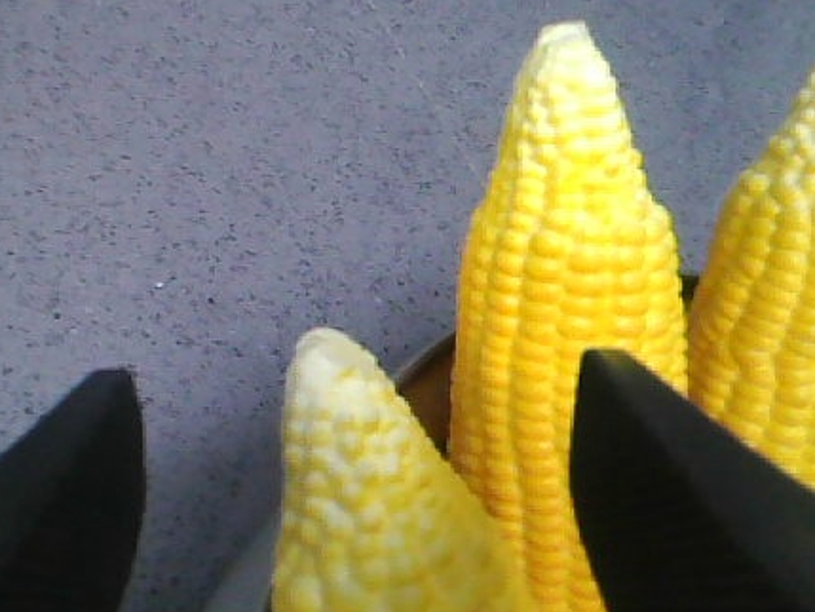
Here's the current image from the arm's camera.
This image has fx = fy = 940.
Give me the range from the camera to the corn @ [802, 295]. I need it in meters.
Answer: 0.196
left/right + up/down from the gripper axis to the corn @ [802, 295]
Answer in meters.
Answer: right 0.093; down 0.021
